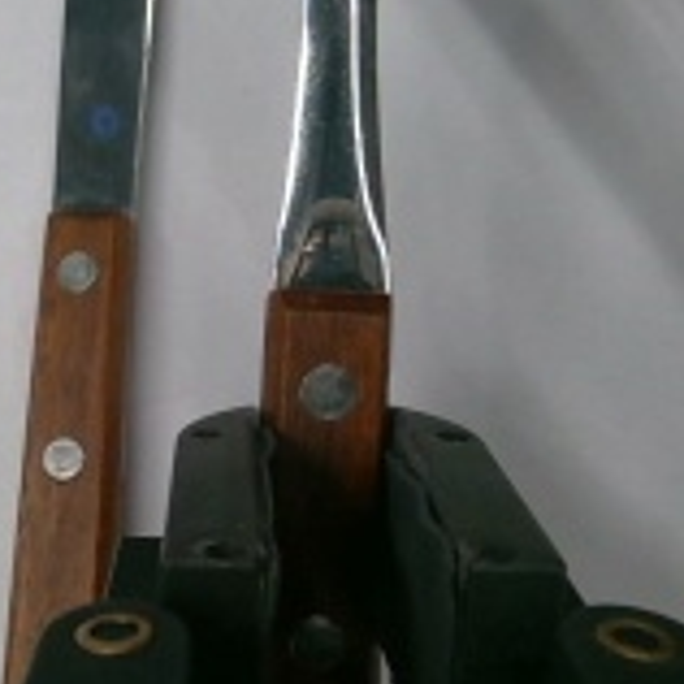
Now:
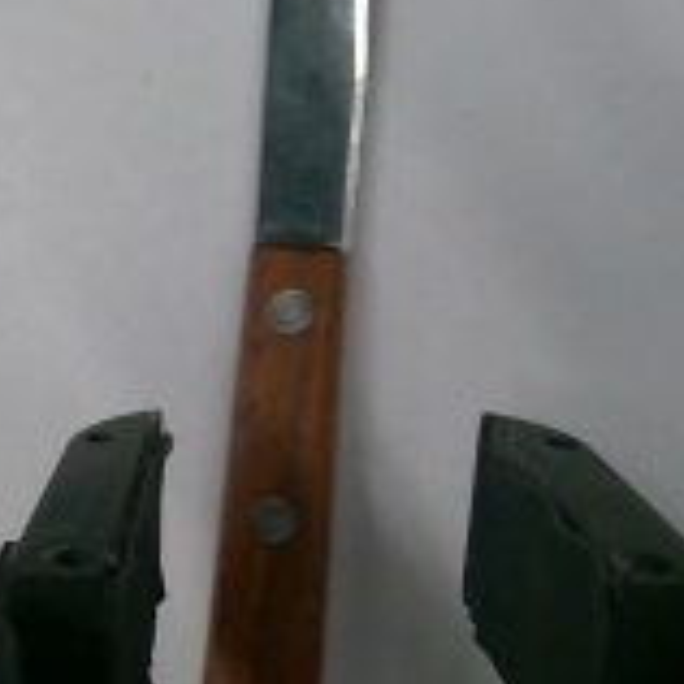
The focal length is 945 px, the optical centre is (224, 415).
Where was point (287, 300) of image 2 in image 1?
[75, 263]
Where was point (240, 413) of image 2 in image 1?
[35, 365]
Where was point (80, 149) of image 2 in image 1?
out of view
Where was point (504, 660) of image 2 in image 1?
on the gripper
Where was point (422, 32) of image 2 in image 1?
[203, 21]
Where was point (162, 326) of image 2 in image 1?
out of view
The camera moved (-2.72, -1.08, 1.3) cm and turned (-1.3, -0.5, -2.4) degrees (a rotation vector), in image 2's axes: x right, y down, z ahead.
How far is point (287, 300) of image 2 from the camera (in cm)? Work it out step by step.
Match in image 1: (75, 263)
Lens distortion: small
With the camera's turn undone = (75, 263) rotated by (1.3, 0.5, 2.4) degrees = (90, 235)
Shift in x = 90 - 287 = -197 px
Pixels from centre = 90 - 224 = -134 px
Depth = (focal length * move right - pixels from centre * move ahead) / shift = (945 * (-2.72) - (-134) * 1.3) / (-197) = (-2570.4 - (-174.2)) / (-197) = -2396.2 / (-197) = 12.2 cm
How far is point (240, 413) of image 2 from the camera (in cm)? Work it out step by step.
Match in image 1: (35, 365)
Lens distortion: small
With the camera's turn undone = (35, 365) rotated by (1.3, 0.5, 2.4) degrees = (46, 336)
Shift in x = 46 - 240 = -194 px
Pixels from centre = 46 - 224 = -178 px
Depth = (focal length * move right - pixels from centre * move ahead) / shift = (945 * (-2.72) - (-178) * 1.3) / (-194) = (-2570.4 - (-231.4)) / (-194) = -2339 / (-194) = 12.1 cm
